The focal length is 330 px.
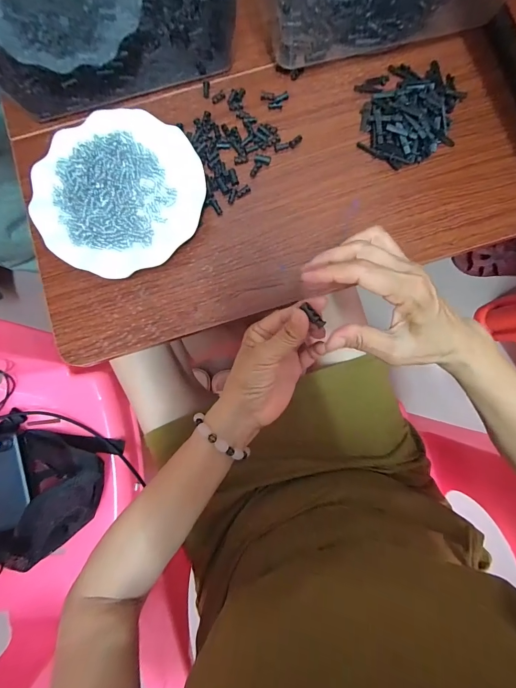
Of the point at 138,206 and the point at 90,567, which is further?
the point at 138,206

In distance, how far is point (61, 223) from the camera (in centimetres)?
34.9

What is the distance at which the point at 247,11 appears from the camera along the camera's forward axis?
392 millimetres

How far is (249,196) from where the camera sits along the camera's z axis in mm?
375

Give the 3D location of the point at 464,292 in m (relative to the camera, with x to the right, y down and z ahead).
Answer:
(0.540, -0.137, 0.889)

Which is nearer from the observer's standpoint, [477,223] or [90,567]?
[90,567]

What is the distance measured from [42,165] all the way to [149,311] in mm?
193

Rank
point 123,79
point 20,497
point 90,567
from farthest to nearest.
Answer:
1. point 20,497
2. point 123,79
3. point 90,567

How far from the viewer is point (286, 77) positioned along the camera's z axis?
38.9cm

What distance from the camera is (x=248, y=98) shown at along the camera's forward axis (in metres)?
0.384

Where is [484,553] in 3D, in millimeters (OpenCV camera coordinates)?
(260, 240, 398)

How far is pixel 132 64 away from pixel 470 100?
38.0 centimetres

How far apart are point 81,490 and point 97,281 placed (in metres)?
0.323

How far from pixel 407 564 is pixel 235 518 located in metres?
0.212

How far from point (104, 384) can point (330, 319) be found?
39.1cm

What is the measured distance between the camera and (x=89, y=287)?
36.2cm

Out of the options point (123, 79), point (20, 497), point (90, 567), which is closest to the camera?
point (90, 567)

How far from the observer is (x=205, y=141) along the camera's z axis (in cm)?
37.8

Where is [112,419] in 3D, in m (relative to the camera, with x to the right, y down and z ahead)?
(-0.248, 0.128, 0.562)

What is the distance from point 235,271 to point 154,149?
16.5 centimetres

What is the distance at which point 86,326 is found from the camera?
1.169 feet

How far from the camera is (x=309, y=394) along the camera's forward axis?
1.476ft
